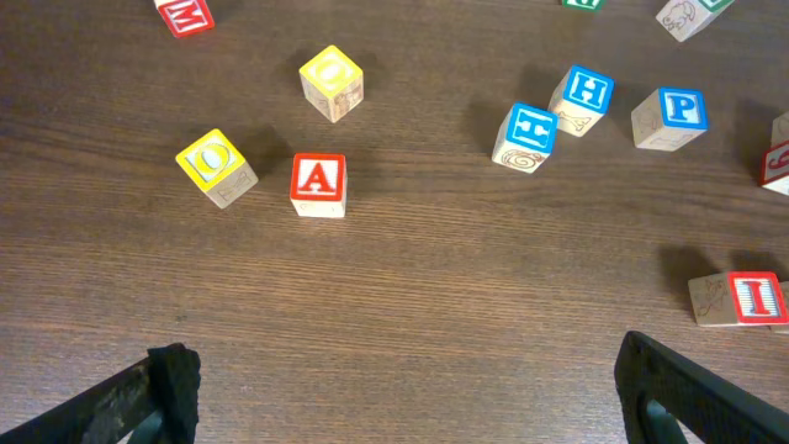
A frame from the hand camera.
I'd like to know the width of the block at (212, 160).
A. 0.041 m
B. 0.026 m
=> A. 0.041 m
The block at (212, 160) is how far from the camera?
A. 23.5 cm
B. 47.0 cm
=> A. 23.5 cm
